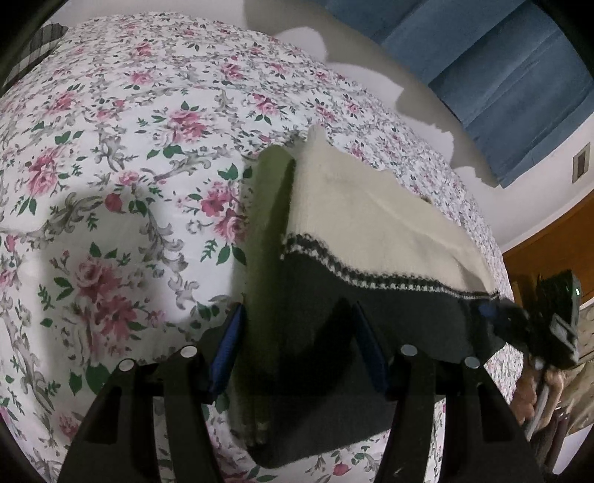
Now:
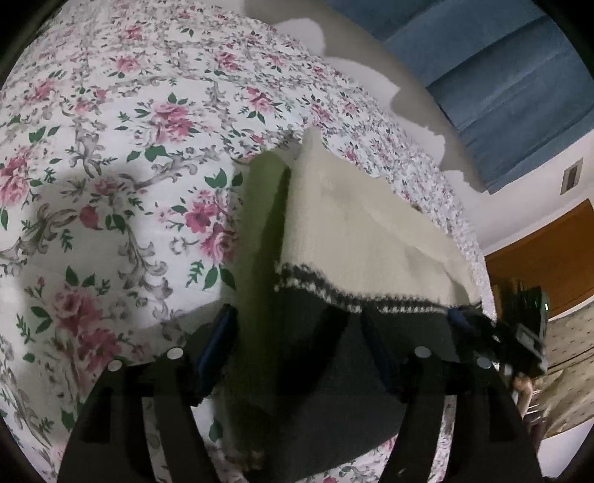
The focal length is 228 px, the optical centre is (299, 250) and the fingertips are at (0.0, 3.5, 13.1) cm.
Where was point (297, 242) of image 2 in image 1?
[300, 216]
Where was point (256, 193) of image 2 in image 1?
[265, 182]
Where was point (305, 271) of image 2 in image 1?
[308, 239]
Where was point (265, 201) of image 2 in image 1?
[272, 188]
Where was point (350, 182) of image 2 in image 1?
[354, 173]
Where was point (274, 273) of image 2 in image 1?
[280, 245]
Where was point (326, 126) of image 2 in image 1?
[331, 126]
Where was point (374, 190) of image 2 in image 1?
[380, 181]
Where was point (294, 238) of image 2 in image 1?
[297, 213]
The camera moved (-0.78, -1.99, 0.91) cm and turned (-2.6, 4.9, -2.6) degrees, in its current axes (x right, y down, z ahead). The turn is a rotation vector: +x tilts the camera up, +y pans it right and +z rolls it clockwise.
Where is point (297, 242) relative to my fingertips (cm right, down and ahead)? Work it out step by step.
Same point in image 1: (300, 216)
Lens distortion: small
With the camera's turn undone = (300, 216) rotated by (2.6, -4.9, 2.6) degrees = (282, 205)
Parallax in y = 205 - 242 = -37 px
Pixels from centre = 205 - 250 = -45 px
Depth = (focal length * move down - pixels from centre * move ahead) / parallax = (228 * (-1.99) - (-45) * 0.91) / (-37) = (-453.72 - (-40.95)) / (-37) = -412.77 / (-37) = 11.2 cm
Right of the camera = (x - centre x) * depth / focal length = (297 - 299) * 11.2 / 228 = -0.1 cm
Down from the camera = (y - centre y) * depth / focal length = (242 - 250) * 11.2 / 228 = -0.4 cm
Offset = (right, down, depth) - fingertips = (-0.1, -0.4, 11.2) - (0.0, 3.5, 13.1) = (-0.1, -3.9, -1.9) cm
Between the fingers? no
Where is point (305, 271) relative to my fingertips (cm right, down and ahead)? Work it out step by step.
Same point in image 1: (308, 239)
Lens distortion: small
With the camera's turn undone = (308, 239) rotated by (2.6, -4.9, 2.6) degrees = (289, 229)
Parallax in y = 229 - 271 = -42 px
Pixels from centre = 229 - 250 = -21 px
Depth = (focal length * move down - pixels from centre * move ahead) / parallax = (228 * (-1.99) - (-21) * 0.91) / (-42) = (-453.72 - (-19.11)) / (-42) = -434.61 / (-42) = 10.3 cm
Right of the camera = (x - centre x) * depth / focal length = (305 - 299) * 10.3 / 228 = 0.3 cm
Down from the camera = (y - centre y) * depth / focal length = (271 - 250) * 10.3 / 228 = 0.9 cm
Offset = (right, down, depth) - fingertips = (0.3, 0.9, 10.3) - (0.0, 3.5, 13.1) = (0.3, -2.6, -2.8) cm
Between the fingers? no
